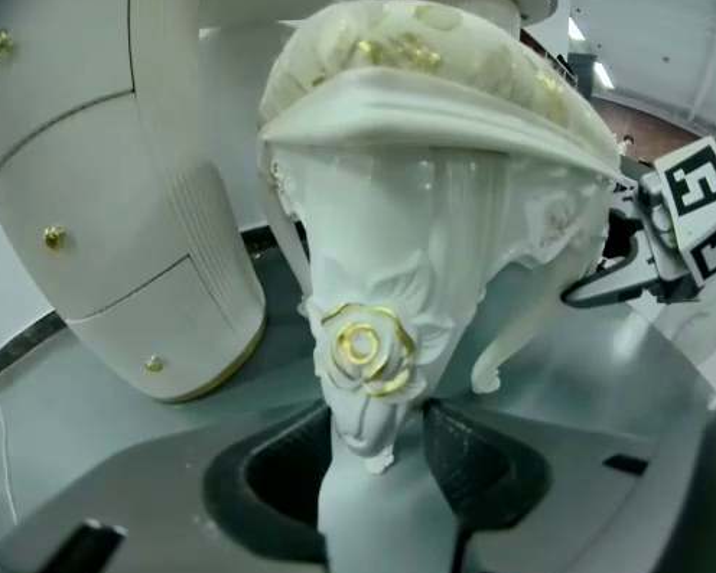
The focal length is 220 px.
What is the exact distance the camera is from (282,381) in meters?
0.397

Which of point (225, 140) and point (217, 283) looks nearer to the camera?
point (217, 283)

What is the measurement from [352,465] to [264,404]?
0.194 m

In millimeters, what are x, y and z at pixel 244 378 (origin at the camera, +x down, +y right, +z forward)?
(188, -237, 409)

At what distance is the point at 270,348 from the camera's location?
459 mm

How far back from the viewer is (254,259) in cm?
71.5

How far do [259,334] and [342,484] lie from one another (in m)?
0.350

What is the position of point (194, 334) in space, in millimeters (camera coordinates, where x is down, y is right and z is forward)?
(76, -274, 318)

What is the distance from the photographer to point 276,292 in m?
0.591

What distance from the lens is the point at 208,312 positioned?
0.341 meters

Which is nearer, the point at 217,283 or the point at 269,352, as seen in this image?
the point at 217,283

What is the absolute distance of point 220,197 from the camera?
1.096 feet

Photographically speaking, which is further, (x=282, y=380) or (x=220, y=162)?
(x=220, y=162)

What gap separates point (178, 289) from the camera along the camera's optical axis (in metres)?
0.272

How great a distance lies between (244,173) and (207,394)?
60.9 centimetres

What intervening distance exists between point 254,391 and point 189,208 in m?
0.339

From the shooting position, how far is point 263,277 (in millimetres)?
646

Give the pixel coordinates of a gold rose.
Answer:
(371, 347)
